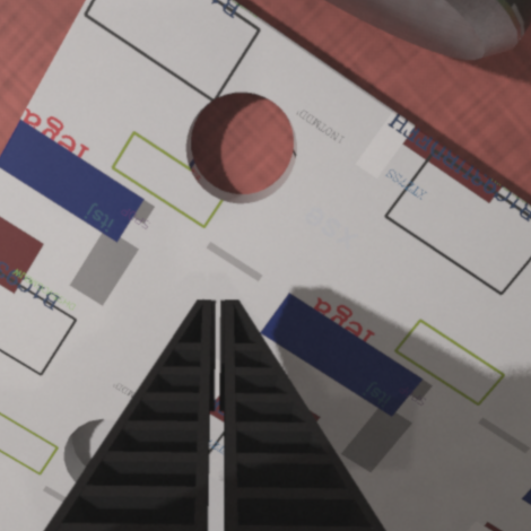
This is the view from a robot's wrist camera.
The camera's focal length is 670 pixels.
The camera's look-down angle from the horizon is 74 degrees.
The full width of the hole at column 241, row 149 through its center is 1.1 inches.
